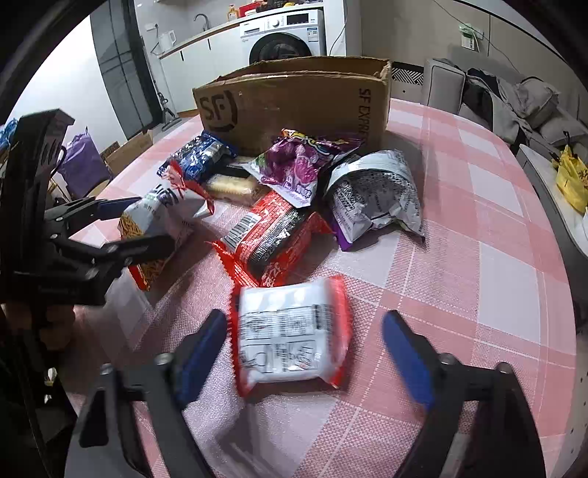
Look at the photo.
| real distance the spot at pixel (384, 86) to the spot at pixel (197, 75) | 112.7 in |
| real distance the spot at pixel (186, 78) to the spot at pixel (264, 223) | 120.2 in |
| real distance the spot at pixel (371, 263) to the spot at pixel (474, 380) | 4.7 in |
